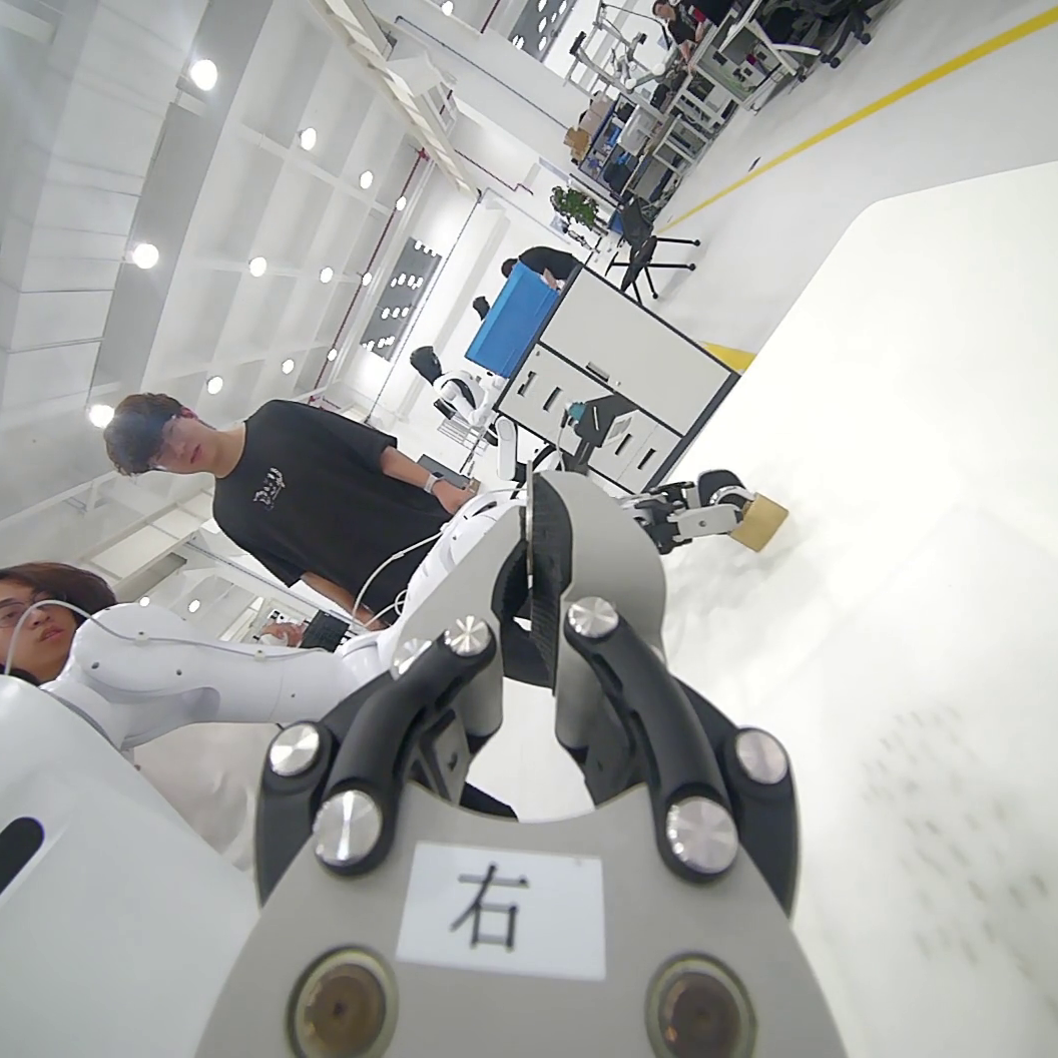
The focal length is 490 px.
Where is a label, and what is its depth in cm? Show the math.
Location: (478, 909)
Endpoints: (405, 902), (604, 920)
Span in the image = sqrt((604 - 405)**2 + (920 - 902)**2) = 200 px
True span ~ 2.2 cm
Distance = focal length * true span / span in the image = 490 * 2.2 / 200 = 5.4 cm
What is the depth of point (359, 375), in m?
5.79
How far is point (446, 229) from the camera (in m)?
5.63
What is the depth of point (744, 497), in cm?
39.6
